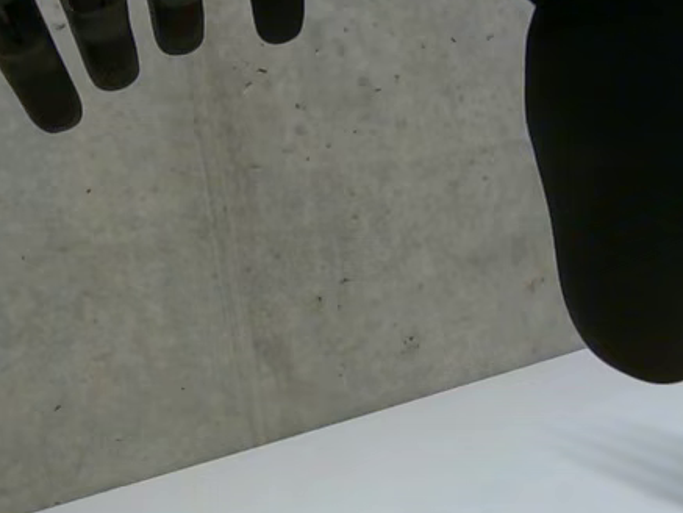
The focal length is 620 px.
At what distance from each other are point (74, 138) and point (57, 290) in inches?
6.27

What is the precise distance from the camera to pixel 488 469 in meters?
0.549

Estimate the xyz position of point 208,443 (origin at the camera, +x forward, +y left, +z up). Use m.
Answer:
(0.681, 0.151, -0.211)

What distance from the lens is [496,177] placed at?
836 millimetres

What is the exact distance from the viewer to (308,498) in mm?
547

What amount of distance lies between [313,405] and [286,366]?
0.059 m

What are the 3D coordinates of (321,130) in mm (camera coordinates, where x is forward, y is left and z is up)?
(734, 25, 150)

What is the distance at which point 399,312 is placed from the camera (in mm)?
778

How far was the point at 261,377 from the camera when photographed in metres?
0.706

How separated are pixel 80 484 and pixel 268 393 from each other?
224 mm

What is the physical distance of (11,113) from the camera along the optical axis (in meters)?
0.597

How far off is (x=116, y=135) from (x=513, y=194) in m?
0.516

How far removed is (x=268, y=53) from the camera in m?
0.706

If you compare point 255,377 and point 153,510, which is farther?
point 255,377

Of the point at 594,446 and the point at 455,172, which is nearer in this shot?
the point at 594,446

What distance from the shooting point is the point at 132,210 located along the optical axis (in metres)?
0.646

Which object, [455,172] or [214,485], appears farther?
[455,172]

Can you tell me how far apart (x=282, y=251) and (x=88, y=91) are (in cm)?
27.2

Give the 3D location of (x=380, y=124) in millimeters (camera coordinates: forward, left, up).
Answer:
(766, -47, 163)

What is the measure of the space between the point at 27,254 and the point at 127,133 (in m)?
0.163

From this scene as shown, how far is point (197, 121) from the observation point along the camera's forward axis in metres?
0.674
